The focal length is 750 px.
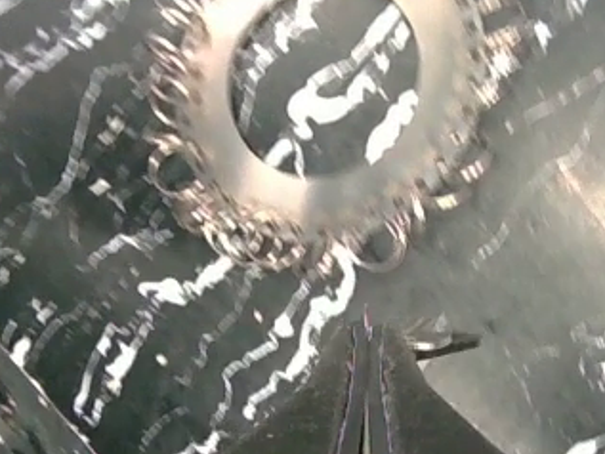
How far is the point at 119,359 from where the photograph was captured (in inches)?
13.44

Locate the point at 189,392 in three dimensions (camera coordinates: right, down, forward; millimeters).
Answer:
(-48, 71, 325)

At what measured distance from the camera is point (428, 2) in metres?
0.302

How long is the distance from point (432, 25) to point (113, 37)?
6.16 inches

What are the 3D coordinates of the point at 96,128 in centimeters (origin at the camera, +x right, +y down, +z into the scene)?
(-9.6, -4.6, 36.3)

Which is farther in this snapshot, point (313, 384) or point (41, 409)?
point (41, 409)

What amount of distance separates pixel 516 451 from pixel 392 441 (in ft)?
0.666

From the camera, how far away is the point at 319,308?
1.005ft

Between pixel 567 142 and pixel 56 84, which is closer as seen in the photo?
pixel 567 142

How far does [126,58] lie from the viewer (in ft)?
1.187

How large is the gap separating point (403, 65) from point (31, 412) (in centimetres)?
23.3

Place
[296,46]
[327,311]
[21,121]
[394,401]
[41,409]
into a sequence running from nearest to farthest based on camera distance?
[394,401]
[327,311]
[296,46]
[41,409]
[21,121]

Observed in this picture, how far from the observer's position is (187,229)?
336 millimetres

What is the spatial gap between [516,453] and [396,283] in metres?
0.079

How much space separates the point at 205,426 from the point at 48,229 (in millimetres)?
123

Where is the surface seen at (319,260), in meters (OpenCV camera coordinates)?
(0.008, 0.014, 0.308)

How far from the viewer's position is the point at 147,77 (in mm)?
355

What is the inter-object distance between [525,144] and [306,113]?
0.308ft

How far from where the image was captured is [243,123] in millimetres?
332

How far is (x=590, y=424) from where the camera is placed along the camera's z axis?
0.259m

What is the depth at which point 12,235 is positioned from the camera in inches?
14.76

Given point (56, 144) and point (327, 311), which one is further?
point (56, 144)

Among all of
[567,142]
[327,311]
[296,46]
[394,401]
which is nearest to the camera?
[394,401]
